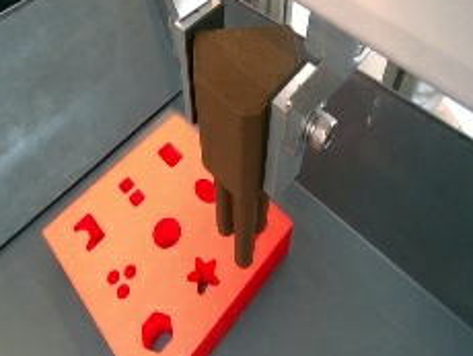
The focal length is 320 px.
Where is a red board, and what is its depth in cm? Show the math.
Position in the image: (142, 250)
Opposite edges: (87, 191), (229, 325)
Apparent size = √((229 − 87)² + (325 − 191)²) = 195 px
Physical size ≈ 23.3 cm
Depth = focal length × physical size / apparent size = 320 × 23.3 / 195 = 38.2 cm
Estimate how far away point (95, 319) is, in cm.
35.2
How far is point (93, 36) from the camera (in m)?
0.523
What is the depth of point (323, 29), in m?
0.095
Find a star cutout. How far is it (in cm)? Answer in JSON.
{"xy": [204, 274], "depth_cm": 39.1}
